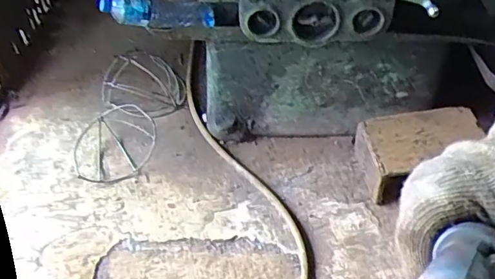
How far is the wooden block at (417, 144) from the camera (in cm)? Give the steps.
Edges: (365, 181), (471, 110)
Physical size ≈ 33.6 cm
Apparent size = √((471 − 365)² + (181 − 110)²) = 128 px
Focal length ≈ 520 px
Depth = focal length × physical size ÷ apparent size = 520 × 33.6 ÷ 128 = 136.5 cm
